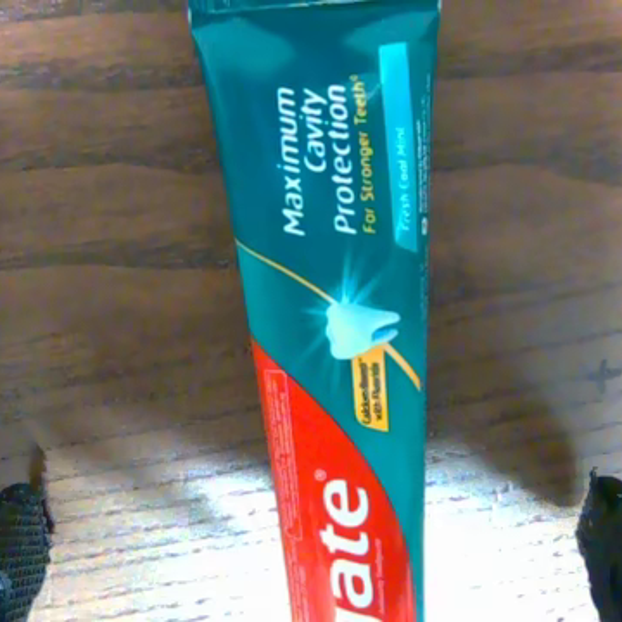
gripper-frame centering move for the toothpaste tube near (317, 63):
3 mm right / 69 mm up
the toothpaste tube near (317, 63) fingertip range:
70 mm
